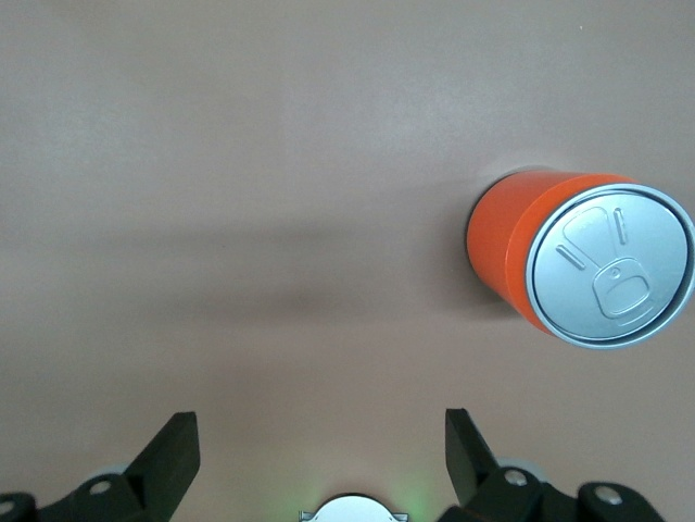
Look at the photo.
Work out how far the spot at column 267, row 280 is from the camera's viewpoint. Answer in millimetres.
614 mm.
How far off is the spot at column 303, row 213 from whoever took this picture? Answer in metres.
0.590 m.
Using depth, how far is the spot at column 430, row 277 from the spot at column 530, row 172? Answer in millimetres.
192 mm.
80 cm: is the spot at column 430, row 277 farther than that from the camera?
No.
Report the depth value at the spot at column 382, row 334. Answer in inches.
24.7 in.
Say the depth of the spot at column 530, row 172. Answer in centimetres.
53.1 cm.
